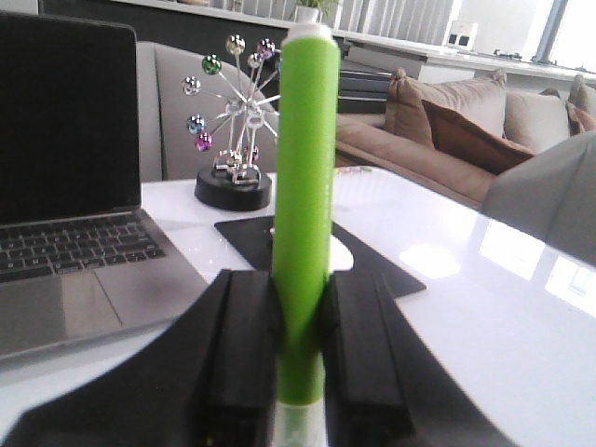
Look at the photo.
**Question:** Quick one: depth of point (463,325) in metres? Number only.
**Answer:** 0.447

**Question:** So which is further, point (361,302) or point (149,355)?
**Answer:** point (361,302)

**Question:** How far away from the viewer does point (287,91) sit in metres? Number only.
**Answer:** 0.108

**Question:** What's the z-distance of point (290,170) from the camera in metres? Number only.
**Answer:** 0.108

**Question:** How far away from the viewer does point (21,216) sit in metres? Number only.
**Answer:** 0.474

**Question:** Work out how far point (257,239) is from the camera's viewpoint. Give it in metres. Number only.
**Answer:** 0.535

